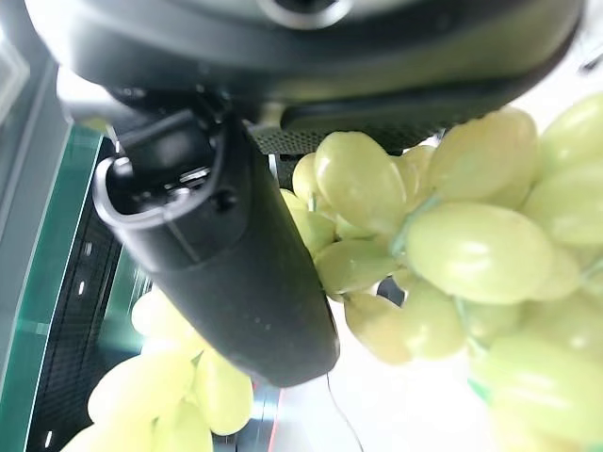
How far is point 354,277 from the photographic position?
87mm

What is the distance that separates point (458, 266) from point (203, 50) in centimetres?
6.4

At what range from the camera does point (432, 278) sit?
0.07 m

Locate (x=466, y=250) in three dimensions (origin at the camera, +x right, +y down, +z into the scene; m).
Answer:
(0.036, 0.003, 0.061)

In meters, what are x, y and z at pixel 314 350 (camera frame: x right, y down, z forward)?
(0.004, 0.035, 0.085)

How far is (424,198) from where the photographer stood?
7.6cm

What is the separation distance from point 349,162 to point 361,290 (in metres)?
0.04

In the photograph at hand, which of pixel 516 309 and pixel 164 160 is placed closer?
pixel 164 160

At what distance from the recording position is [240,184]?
5.4 cm

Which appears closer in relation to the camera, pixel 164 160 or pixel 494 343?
pixel 164 160

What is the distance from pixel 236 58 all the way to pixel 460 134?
57 mm

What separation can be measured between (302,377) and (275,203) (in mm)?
59

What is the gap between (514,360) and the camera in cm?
7.5

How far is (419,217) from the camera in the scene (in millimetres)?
72

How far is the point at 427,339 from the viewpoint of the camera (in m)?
0.08

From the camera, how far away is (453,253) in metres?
0.06

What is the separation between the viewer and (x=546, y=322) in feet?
0.24

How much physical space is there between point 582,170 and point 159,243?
3.76 inches

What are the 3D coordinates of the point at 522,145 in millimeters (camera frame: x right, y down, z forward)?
(54, -21, 68)

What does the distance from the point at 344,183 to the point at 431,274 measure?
3.1 cm
